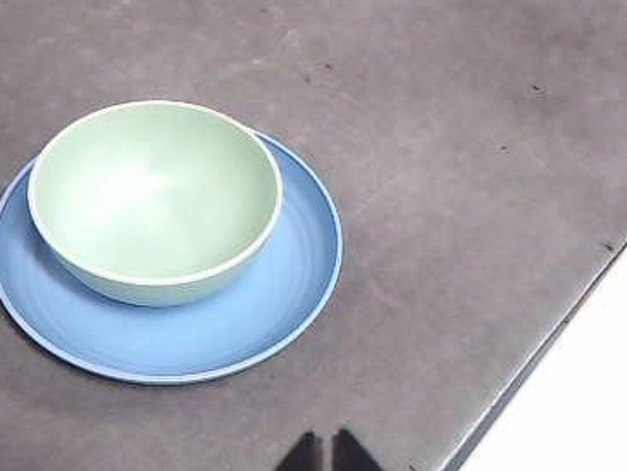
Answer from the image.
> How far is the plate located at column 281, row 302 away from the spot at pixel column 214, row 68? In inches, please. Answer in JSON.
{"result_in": 8.7}
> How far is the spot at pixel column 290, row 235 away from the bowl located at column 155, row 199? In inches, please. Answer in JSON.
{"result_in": 3.5}
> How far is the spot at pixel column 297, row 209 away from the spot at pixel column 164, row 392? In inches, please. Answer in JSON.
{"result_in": 5.9}
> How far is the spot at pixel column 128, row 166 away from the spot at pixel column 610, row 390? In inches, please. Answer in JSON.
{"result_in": 12.8}
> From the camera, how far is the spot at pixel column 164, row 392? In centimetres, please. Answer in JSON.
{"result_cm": 42.5}
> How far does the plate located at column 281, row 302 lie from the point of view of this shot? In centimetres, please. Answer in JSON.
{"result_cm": 46.4}
